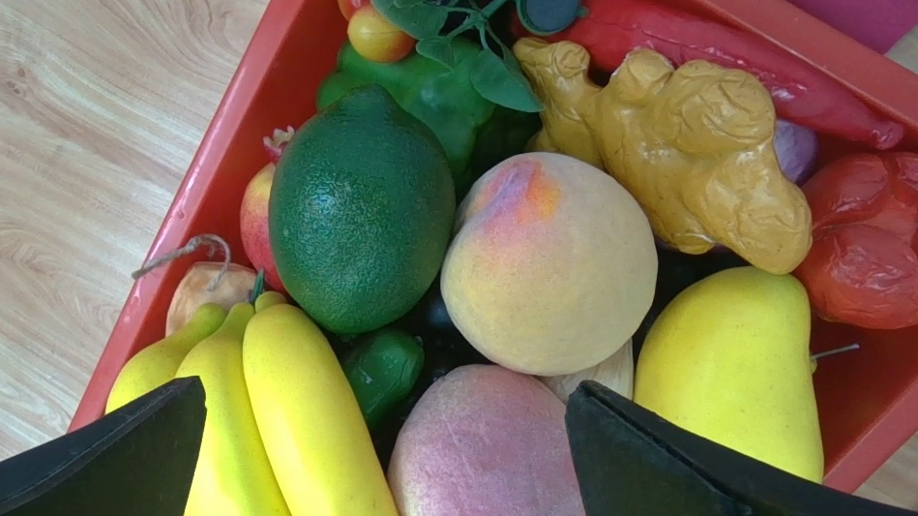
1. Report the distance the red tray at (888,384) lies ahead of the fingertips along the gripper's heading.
1.8 inches
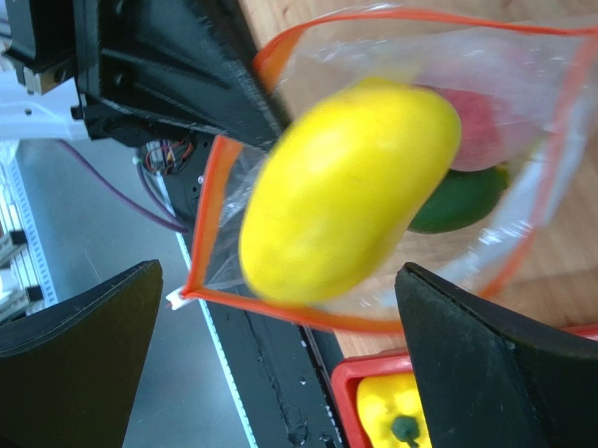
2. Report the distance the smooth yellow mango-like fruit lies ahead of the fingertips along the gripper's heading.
0.9 inches
